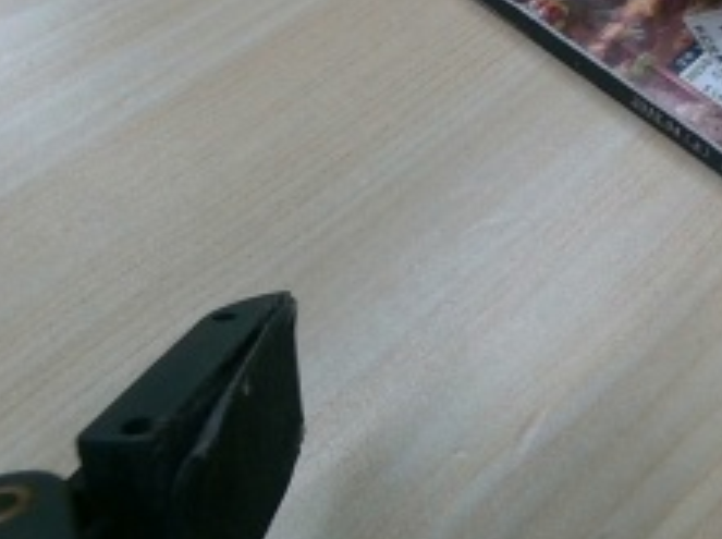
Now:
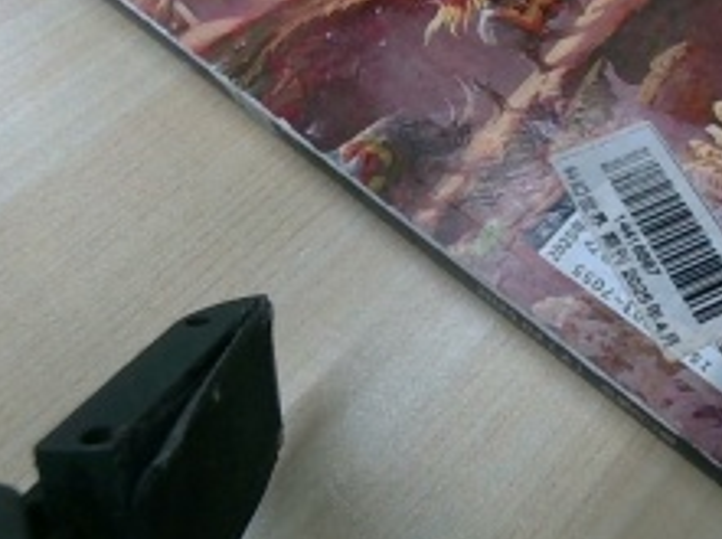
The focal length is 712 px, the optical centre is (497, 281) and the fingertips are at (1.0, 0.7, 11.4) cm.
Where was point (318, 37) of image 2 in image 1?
out of view
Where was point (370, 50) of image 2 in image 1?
out of view
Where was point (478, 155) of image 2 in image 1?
[633, 12]
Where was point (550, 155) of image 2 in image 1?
[684, 17]
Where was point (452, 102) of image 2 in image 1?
out of view
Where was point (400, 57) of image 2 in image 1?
out of view
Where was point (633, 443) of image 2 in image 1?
out of view
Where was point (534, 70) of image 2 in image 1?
out of view
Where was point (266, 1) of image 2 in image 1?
out of view
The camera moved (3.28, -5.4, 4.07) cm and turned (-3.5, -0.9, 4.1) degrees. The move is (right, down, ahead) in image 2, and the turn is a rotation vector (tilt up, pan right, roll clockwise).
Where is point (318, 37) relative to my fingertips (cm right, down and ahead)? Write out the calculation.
In image 1: out of view, so can't triangulate
Depth by eye ≈ 13.2 cm
Right of the camera = (x − centre x) × depth ÷ focal length = (318 − 497) × 13.2 ÷ 712 = -3.3 cm
Down from the camera = (y − centre y) × depth ÷ focal length = (37 − 281) × 13.2 ÷ 712 = -4.5 cm
From the fingertips = (right, down, depth) − fingertips = (-3.3, -4.5, 13.2) − (1.0, 0.7, 11.4) = (-4.3, -5.2, 1.8) cm
Is that point where the fingertips would close? no
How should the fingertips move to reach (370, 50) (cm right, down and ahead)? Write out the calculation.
In image 1: out of view, so can't triangulate
Depth by eye ≈ 13.0 cm
Right of the camera = (x − centre x) × depth ÷ focal length = (370 − 497) × 13.0 ÷ 712 = -2.3 cm
Down from the camera = (y − centre y) × depth ÷ focal length = (50 − 281) × 13.0 ÷ 712 = -4.2 cm
From the fingertips = (right, down, depth) − fingertips = (-2.3, -4.2, 13.0) − (1.0, 0.7, 11.4) = (-3.3, -4.9, 1.6) cm
Is that point where the fingertips would close? no
